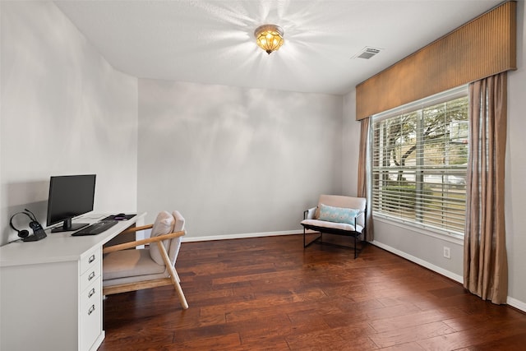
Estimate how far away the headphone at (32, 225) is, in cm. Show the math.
Opposite edges: (16, 212), (36, 241)
Physical size parallel to the image plane ≈ 25.9 cm
Apparent size = sqrt((36 - 16)^2 + (241 - 212)^2) = 35 px
Focal length ≈ 250 px
Depth = focal length * physical size / apparent size = 250 * 25.9 / 35 = 185.0 cm
